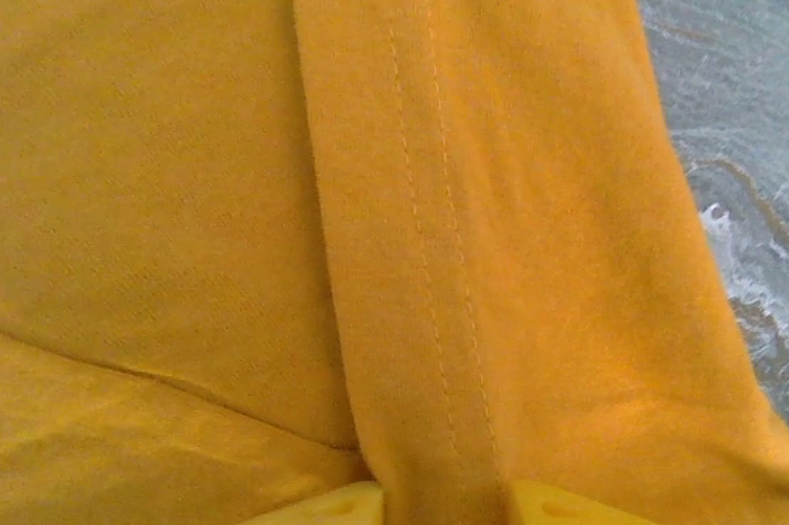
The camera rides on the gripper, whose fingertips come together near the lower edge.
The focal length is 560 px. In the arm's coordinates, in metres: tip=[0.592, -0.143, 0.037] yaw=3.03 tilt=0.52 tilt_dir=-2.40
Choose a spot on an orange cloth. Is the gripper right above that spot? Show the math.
Orange cloth: pixel (329, 223)
Going straight down, the gripper lands at: (447, 511)
Error right in the picture ≈ -0.017 m
Error up in the picture ≈ 0.048 m
Picture right, in the arm's axes = (cos(yaw), sin(yaw)) = (cos(3.03), sin(3.03)) = (-0.994, 0.111)
Picture up, in the arm's axes = (-sin(yaw), cos(yaw)) = (-0.111, -0.994)
Move = error right × picture right + error up × picture up = -0.017 × (-0.994, 0.111) + 0.048 × (-0.111, -0.994) = (0.012, -0.050) m
Target = tip + move = (0.592, -0.143) + (0.012, -0.050) = (0.604, -0.193) m
Length of the move = √(0.012² + (-0.050)²) = 0.051 m
Lined up (within 0.02 m)? 0.051 ≥ 0.02, so no
